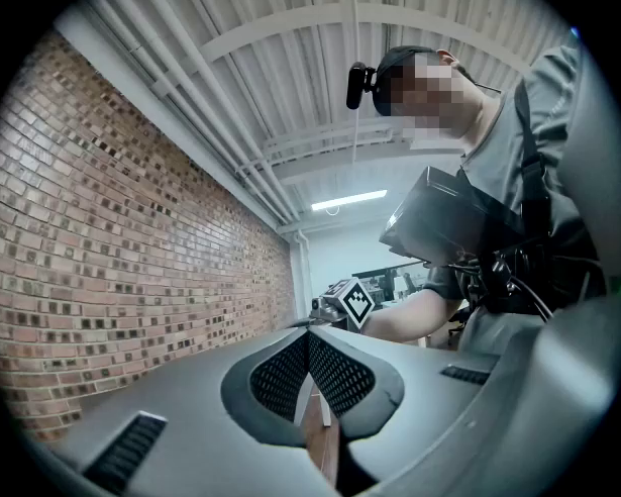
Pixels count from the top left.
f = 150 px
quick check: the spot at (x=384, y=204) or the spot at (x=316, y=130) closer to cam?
the spot at (x=316, y=130)
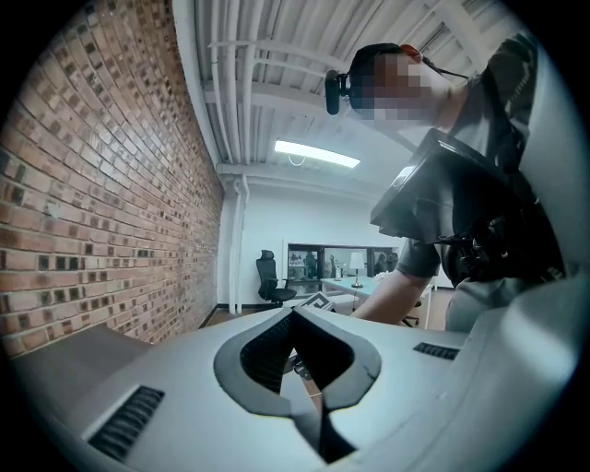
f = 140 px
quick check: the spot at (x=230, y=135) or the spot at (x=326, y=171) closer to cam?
the spot at (x=230, y=135)
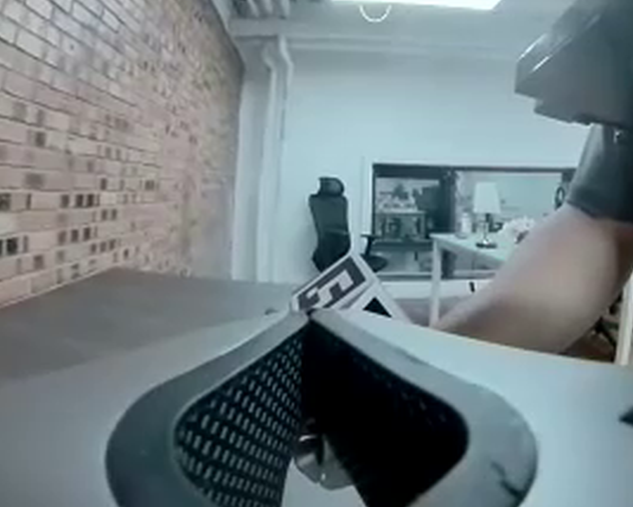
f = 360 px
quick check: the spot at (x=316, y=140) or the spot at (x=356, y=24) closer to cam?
the spot at (x=356, y=24)
